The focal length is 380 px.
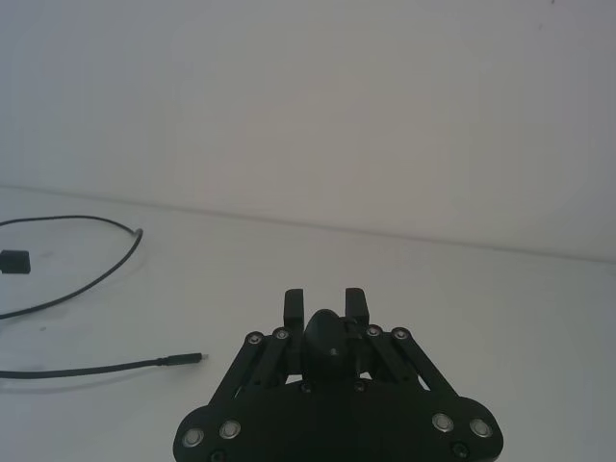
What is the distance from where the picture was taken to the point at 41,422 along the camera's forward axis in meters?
0.261

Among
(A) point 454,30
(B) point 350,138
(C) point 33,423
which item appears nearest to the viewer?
(C) point 33,423

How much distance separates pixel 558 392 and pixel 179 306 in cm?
34.0

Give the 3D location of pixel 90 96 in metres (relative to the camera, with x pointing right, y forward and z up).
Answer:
(-0.346, 0.592, 0.213)

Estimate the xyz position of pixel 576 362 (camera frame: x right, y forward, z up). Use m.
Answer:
(0.229, 0.321, -0.113)

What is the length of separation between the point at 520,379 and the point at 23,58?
77.9 cm

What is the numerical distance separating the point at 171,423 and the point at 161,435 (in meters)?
0.011

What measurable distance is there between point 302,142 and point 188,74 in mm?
194

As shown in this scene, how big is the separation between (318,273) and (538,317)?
229 millimetres

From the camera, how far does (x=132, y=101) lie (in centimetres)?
58.4

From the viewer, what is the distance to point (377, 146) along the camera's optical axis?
0.529 m

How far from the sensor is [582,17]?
16.31 inches

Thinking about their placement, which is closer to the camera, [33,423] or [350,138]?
[33,423]

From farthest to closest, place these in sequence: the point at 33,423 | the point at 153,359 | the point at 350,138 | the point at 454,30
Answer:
the point at 350,138 > the point at 454,30 > the point at 153,359 > the point at 33,423

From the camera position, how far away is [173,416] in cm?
26.4

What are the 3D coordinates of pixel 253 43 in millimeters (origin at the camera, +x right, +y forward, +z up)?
(-76, 508, 253)

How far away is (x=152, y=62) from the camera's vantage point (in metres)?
0.548

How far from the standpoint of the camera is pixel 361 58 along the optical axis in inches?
19.00

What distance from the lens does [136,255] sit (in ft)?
1.533

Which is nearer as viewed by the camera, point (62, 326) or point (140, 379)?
point (140, 379)

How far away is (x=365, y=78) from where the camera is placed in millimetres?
492

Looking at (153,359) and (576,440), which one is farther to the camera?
(153,359)

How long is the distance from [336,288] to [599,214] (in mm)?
375
